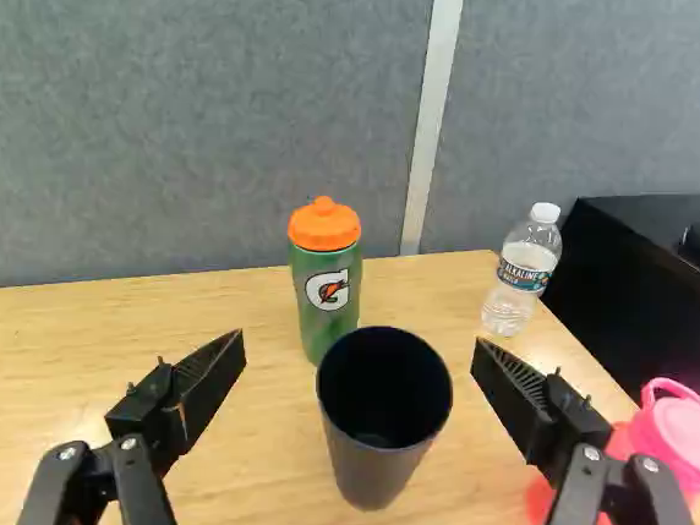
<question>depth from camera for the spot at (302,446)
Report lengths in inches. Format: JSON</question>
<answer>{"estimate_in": 12.0}</answer>
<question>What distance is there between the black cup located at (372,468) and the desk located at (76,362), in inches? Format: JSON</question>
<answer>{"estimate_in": 17.1}</answer>
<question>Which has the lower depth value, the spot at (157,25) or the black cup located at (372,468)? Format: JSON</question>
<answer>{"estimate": "black cup located at (372,468)"}</answer>
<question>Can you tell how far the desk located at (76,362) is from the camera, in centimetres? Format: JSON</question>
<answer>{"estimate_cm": 38.6}</answer>
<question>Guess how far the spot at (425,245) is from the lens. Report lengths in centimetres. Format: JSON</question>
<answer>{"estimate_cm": 62.2}</answer>
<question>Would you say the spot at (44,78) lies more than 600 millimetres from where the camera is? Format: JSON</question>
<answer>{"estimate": false}</answer>
